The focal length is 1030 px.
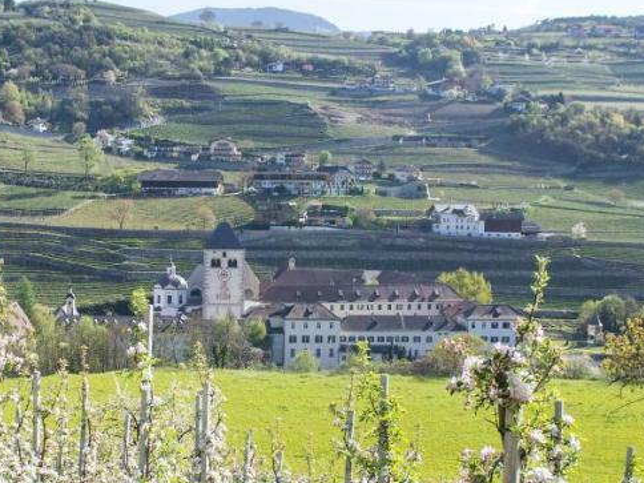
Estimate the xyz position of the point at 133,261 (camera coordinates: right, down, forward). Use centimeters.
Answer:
(-1362, 147, 7370)

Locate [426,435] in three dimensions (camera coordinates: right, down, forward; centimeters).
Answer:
(354, 668, 3545)

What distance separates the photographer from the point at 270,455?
96.0 ft

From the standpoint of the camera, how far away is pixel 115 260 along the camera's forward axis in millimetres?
72734

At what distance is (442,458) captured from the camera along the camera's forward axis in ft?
107

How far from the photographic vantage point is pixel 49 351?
4100 centimetres

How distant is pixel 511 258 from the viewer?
80.1 m

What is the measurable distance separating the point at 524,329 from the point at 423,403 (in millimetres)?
35284

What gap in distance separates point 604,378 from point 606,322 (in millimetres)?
17584

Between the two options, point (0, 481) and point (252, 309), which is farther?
point (252, 309)

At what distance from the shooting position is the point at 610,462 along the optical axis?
32778 millimetres

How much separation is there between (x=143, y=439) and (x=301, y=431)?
26.4 metres

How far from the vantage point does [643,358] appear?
20.7 metres

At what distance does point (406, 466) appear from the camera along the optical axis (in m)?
11.0

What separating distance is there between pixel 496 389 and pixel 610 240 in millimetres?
77108

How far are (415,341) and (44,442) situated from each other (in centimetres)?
5691

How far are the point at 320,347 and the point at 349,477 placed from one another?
56151 millimetres

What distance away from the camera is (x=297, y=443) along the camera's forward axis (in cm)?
3302

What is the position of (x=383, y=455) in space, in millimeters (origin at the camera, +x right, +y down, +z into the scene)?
(549, 1939, 9309)
